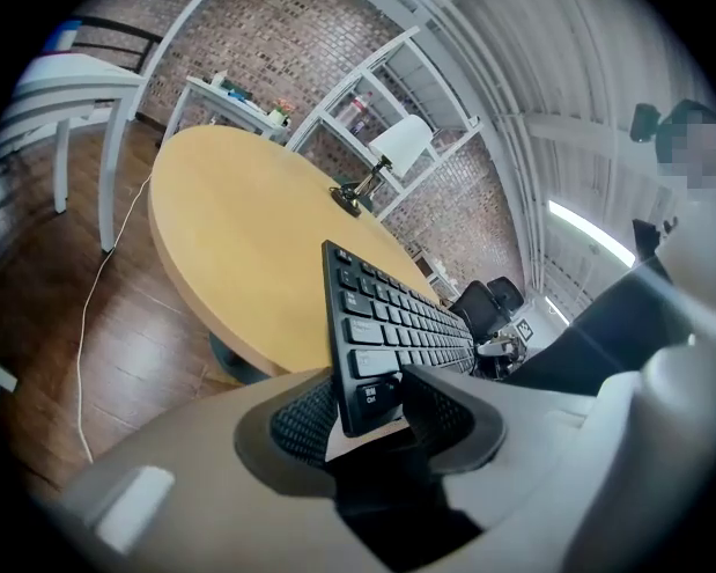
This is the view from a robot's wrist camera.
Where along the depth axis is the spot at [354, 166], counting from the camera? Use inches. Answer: 68.3
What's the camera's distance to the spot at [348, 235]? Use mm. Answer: 430
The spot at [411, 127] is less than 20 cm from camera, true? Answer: No
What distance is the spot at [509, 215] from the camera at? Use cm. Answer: 236.5
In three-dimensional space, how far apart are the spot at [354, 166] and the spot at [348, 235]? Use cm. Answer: 179.5
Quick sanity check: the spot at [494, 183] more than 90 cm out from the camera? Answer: Yes
